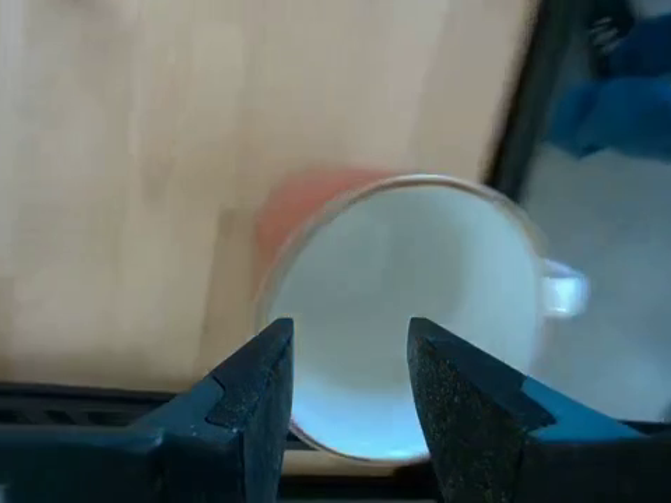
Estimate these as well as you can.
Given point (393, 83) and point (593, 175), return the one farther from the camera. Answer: Point (593, 175)
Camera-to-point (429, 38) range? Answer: 24.6 cm
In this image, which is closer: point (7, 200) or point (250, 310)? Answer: Point (7, 200)
